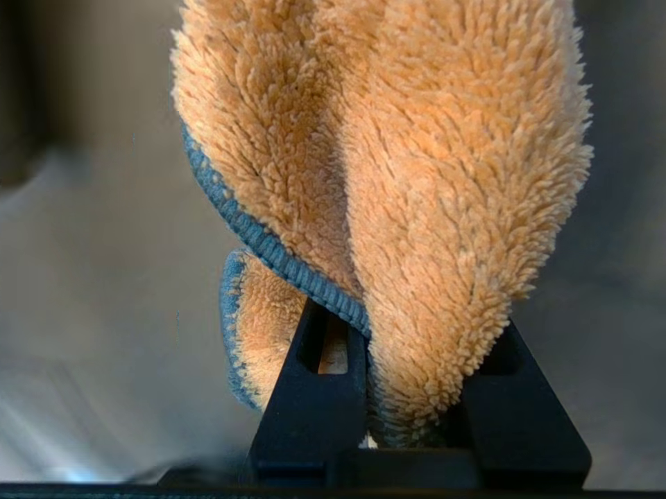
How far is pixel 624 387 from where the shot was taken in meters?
0.156

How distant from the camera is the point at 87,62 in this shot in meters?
0.214

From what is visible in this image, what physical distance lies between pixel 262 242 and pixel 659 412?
0.162m

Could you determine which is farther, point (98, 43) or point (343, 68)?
point (98, 43)

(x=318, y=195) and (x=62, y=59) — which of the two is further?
(x=62, y=59)

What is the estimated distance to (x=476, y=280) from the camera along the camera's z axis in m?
0.068

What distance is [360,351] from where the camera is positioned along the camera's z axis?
85 millimetres

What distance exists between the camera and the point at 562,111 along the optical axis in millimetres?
62

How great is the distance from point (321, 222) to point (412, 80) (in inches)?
1.12

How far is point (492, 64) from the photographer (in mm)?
60

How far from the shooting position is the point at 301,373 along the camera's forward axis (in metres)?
0.081

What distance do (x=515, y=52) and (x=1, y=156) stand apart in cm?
26.4

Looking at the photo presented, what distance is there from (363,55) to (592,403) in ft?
0.549

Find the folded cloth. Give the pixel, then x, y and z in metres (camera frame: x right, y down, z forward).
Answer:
(397, 208), at (0.010, -0.006, 0.069)

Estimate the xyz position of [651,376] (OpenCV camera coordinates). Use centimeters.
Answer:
(11.0, 4.4, 14.7)

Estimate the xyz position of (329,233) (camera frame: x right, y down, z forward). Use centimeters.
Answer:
(-0.1, -0.3, 8.0)

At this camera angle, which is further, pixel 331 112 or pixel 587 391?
pixel 587 391

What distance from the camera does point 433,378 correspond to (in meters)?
0.073
